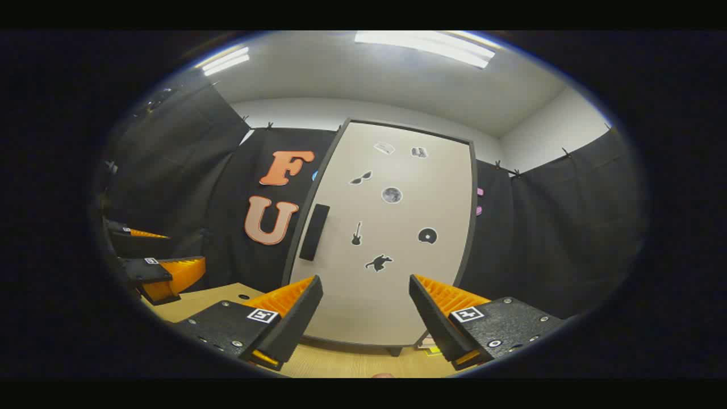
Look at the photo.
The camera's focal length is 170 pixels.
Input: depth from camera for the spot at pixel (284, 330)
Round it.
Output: ~6 centimetres
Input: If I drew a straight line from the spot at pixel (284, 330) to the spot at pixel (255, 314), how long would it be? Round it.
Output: ~2 centimetres
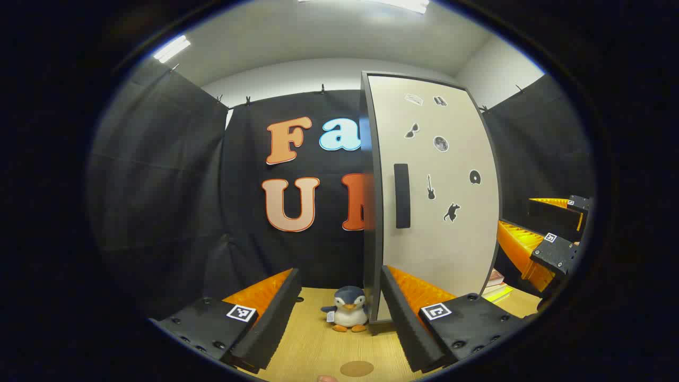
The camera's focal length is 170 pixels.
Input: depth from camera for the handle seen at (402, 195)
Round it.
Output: ~33 centimetres
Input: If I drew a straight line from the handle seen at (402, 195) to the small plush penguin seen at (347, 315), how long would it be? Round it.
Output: ~49 centimetres
